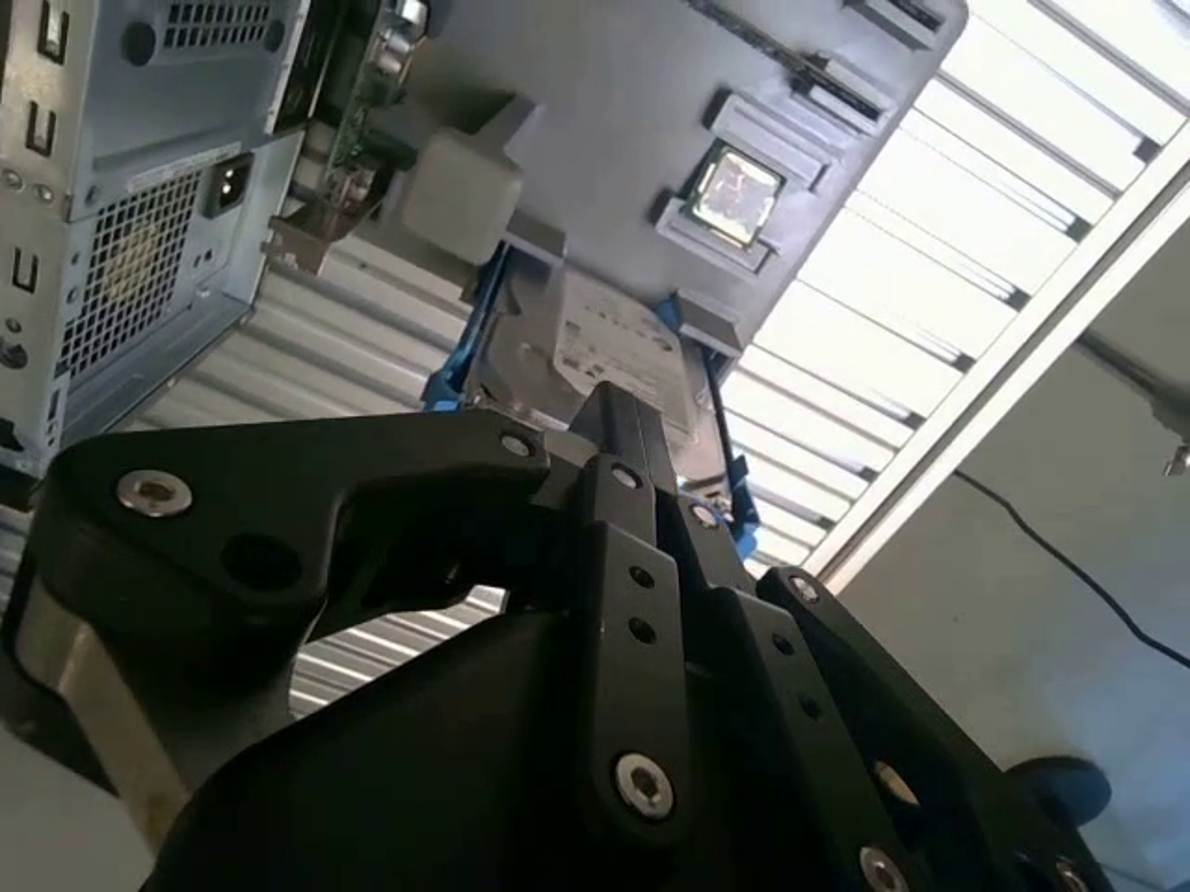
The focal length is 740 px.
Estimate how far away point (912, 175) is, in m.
0.335
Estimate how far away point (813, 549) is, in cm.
44.9
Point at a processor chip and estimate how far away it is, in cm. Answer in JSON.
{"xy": [733, 199], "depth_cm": 32.7}
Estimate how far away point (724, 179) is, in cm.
32.3
